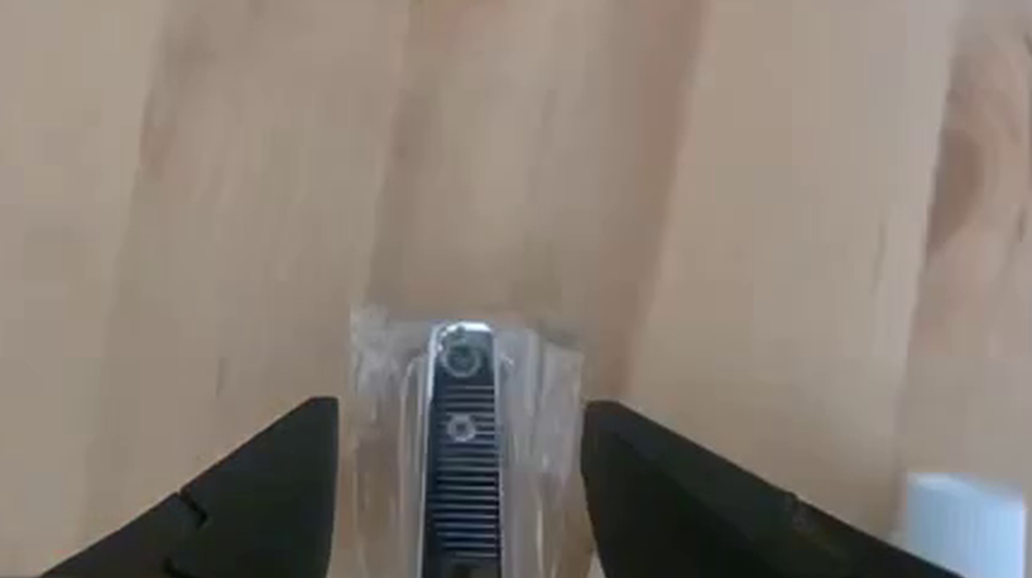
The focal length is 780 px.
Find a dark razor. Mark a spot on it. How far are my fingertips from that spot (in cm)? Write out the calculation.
Where the fingertips would meet: pixel (477, 427), depth ≈ 10.9 cm
Dark razor: pixel (459, 507), depth ≈ 12.7 cm
Forward = object depth - fingertip depth = 12.7 - 10.9 = 1.8 cm
Right of the fingertips ≈ -0.1 cm
Down from the fingertips ≈ 1.6 cm
Total distance = √(forward² + right² + down²) = √(1.8² + (-0.1)² + 1.6²) = 2.4 cm
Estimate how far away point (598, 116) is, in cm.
13.4
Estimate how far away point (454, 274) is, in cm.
13.7
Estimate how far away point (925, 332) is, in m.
0.128
